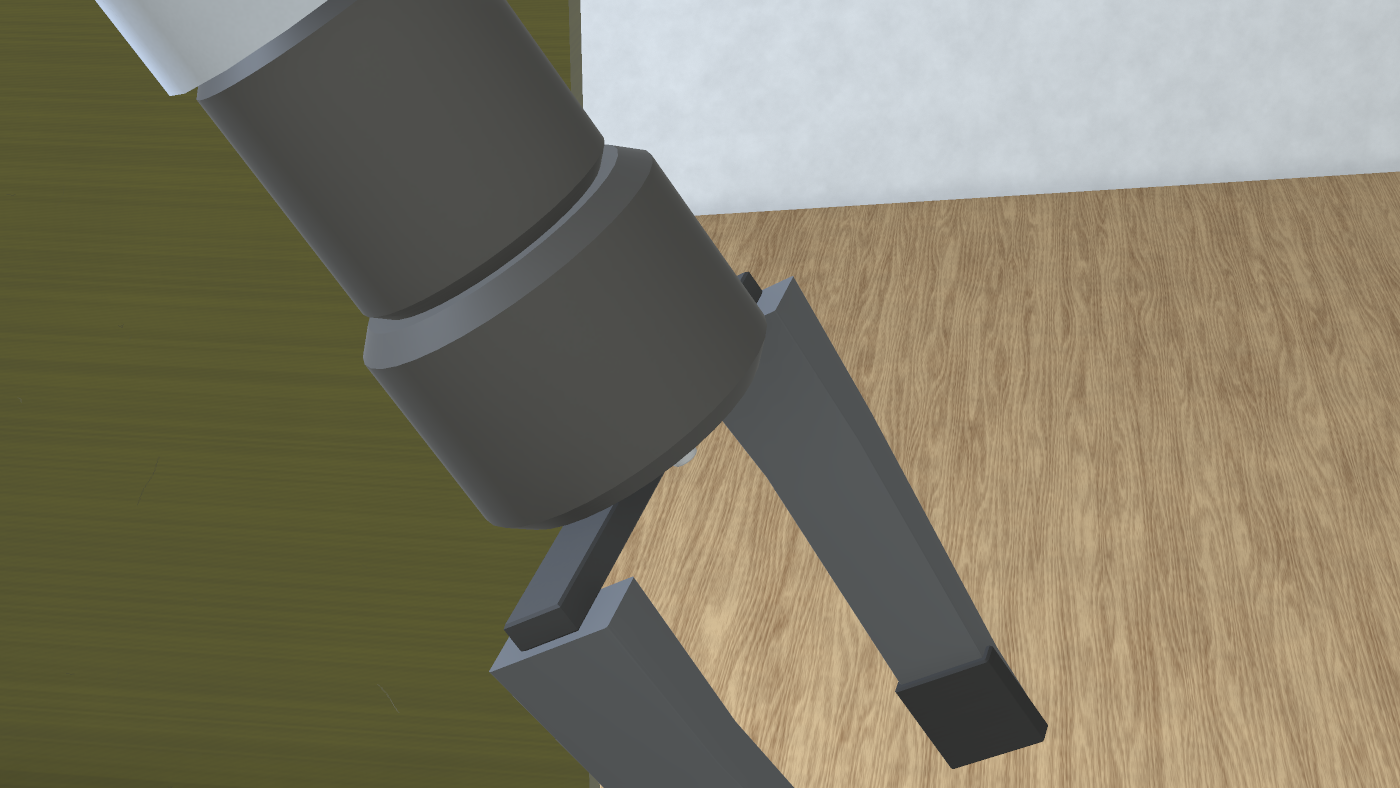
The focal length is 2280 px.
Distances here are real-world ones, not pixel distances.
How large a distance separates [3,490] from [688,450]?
1.653 feet

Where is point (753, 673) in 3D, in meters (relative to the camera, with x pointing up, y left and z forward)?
(-0.288, -0.055, 2.350)

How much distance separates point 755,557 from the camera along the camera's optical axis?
2601 mm

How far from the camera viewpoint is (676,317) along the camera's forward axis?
1.277ft

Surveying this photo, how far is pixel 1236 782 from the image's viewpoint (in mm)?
2151

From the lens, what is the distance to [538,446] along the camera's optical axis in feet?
1.273

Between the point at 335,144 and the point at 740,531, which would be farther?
the point at 740,531

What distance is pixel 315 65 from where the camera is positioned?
1.204 ft

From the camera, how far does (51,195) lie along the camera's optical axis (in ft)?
2.572

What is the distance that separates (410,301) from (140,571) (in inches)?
19.01

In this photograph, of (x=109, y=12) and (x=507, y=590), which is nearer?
(x=109, y=12)

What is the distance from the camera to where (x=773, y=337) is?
453mm

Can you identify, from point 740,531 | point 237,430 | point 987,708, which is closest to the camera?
point 987,708

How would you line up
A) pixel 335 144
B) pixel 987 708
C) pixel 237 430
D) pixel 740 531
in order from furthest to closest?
pixel 740 531 → pixel 237 430 → pixel 987 708 → pixel 335 144

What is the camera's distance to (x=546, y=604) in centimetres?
37.7

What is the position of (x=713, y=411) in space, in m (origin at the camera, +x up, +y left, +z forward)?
(-0.003, -0.002, 0.392)

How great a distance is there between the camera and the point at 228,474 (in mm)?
815

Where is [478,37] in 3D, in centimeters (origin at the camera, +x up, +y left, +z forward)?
(5.9, 3.7, 37.8)

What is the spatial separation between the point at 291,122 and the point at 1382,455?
2657 mm

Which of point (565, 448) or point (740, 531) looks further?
point (740, 531)

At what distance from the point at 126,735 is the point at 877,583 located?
47.3 centimetres

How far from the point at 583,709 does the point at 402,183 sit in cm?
9.3

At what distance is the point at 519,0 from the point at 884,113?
3.098 m
